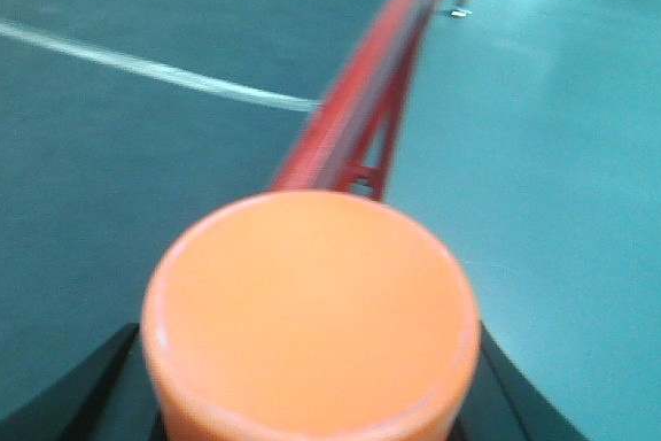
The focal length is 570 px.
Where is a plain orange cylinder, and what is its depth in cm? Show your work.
Location: (311, 319)
Edges: (144, 343), (477, 343)
Apparent span = 477 - 144 = 333 px
Real span ~ 4.6 cm
Depth = focal length * real span / apparent span = 570 * 4.6 / 333 = 7.9 cm
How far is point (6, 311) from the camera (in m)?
0.446
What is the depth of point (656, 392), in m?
1.222
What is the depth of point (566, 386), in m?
1.223
